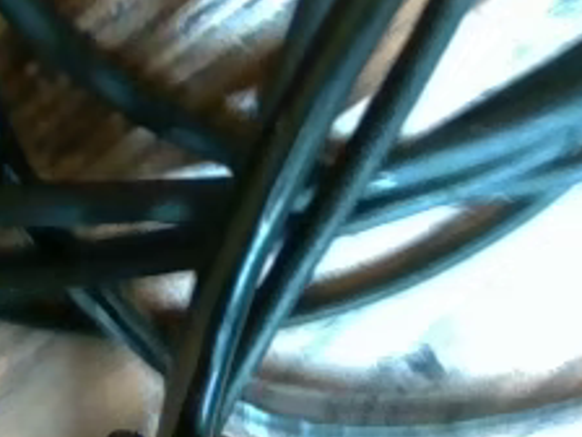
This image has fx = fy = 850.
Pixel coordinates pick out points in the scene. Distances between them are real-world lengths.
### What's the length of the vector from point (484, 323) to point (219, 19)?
The direct distance between point (484, 323) and point (219, 19) works out to 5.6 centimeters.

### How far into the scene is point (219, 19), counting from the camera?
From the lens, point (219, 19) is about 8.4 centimeters away.

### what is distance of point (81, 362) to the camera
From where the picture was taken, point (81, 362) is about 10.4 centimeters away.

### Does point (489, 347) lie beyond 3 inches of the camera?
Yes.

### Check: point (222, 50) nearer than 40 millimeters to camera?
No.

